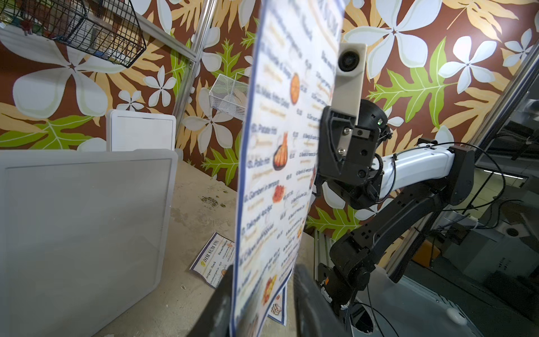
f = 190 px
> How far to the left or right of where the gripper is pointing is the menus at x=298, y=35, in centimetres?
Right 1.0 centimetres.
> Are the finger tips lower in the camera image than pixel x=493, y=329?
No.
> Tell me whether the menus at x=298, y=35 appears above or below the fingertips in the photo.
Above.
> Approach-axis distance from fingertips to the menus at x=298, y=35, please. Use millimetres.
14 millimetres.
